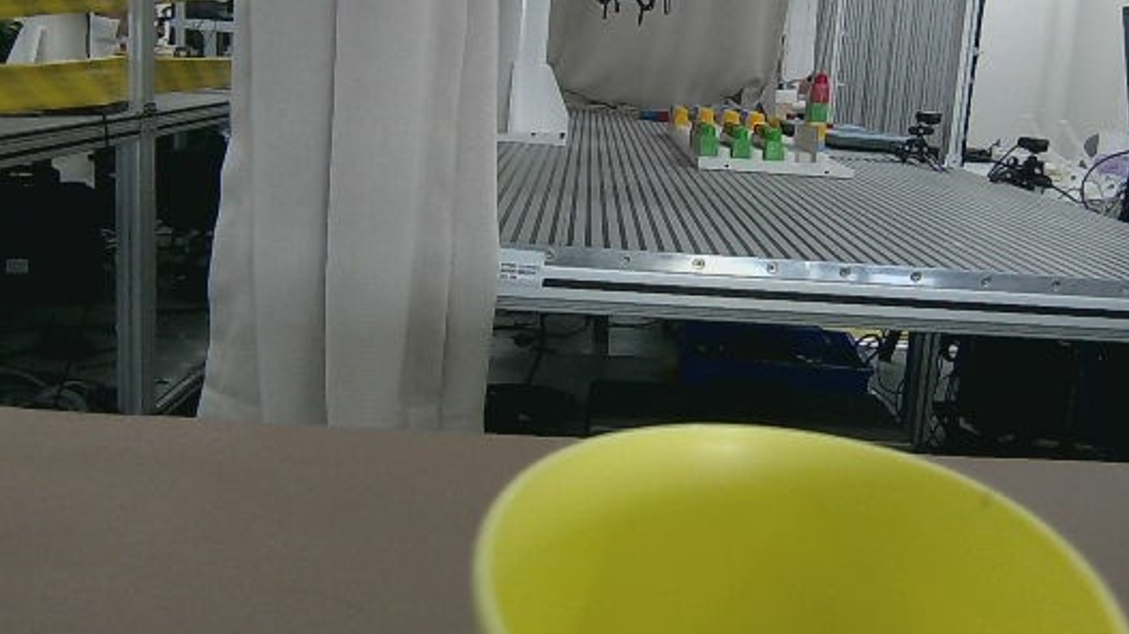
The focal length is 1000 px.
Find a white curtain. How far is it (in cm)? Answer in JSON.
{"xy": [337, 54], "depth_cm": 94.8}
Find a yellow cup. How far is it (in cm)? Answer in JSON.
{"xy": [808, 581], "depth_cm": 14.6}
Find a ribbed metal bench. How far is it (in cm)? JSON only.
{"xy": [840, 225], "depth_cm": 134.8}
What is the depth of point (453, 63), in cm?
101.4
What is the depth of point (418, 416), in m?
1.04
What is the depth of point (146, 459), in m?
0.42
